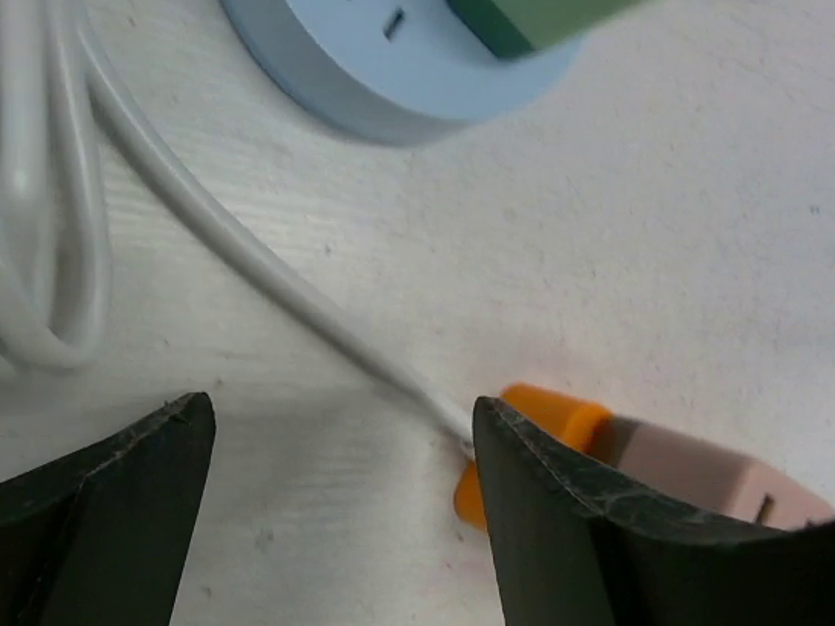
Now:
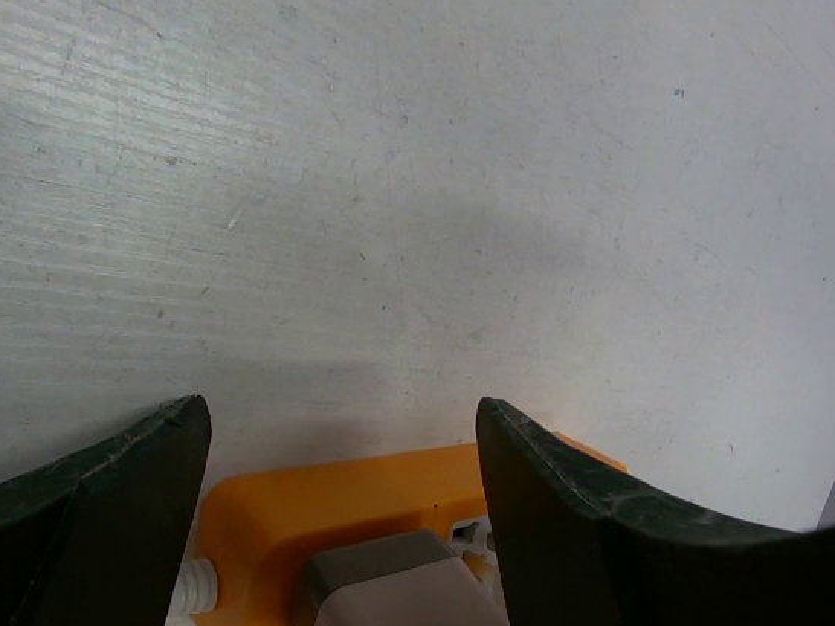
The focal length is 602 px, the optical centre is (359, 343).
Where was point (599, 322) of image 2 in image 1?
[764, 418]
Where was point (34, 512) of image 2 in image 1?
on the gripper
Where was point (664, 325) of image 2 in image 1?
[828, 414]
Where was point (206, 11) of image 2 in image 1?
[458, 226]
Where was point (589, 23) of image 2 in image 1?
[727, 174]
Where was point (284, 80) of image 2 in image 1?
[508, 263]
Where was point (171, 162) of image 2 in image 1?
[437, 333]
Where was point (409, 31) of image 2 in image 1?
[591, 210]
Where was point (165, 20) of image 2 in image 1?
[433, 238]
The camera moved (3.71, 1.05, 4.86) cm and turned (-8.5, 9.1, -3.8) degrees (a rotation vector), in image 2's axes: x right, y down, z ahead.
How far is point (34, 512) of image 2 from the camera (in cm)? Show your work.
Same point in image 1: it moves with the camera, so can't triangulate
Depth by eye ≈ 7.6 cm
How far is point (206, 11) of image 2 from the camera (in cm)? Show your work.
Same point in image 1: (458, 226)
Lens distortion: small
With the camera's turn undone = (458, 226) rotated by (8.5, -9.1, 3.8) degrees = (374, 136)
Shift in x = 374 - 206 = 168 px
Pixels from centre = 374 - 359 = 15 px
Depth = (focal length × move right - pixels from centre × move ahead) / shift = (602 × 3.71 - 15 × 4.86) / 168 = (2233.42 - 72.9) / 168 = 2160.52 / 168 = 12.9 cm
